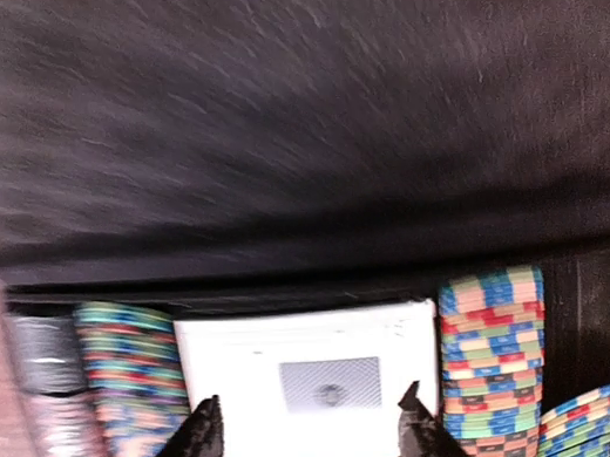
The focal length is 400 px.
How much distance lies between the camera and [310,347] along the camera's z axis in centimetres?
14.0

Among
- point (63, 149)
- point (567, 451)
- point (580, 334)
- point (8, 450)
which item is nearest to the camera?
point (63, 149)

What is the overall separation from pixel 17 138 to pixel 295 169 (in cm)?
7.5

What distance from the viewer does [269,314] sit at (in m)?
0.142

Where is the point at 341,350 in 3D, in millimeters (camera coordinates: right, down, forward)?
(13, 44, 138)

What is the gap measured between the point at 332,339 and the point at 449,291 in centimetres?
4.5

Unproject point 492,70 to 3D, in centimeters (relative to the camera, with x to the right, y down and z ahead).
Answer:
(4.0, -3.3, 7.4)

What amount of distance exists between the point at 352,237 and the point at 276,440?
0.284ft

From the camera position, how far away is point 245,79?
0.240ft

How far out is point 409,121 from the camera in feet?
0.298

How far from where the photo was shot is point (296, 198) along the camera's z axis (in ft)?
0.406

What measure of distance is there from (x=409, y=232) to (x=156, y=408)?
0.117 meters

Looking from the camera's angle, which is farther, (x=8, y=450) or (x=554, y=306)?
(x=8, y=450)

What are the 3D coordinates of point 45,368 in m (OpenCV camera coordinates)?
(-0.112, 0.063, 0.141)

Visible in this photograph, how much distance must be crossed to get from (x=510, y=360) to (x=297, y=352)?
0.249 ft

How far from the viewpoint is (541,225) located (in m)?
0.121

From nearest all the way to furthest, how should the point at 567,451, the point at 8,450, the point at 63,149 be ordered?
the point at 63,149 < the point at 567,451 < the point at 8,450

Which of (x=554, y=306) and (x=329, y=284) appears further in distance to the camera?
(x=554, y=306)

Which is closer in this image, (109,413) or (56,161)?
(56,161)

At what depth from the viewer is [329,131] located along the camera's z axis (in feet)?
0.306

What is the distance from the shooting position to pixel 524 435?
0.120m

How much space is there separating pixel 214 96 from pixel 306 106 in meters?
0.020

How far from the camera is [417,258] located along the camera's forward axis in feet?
0.422
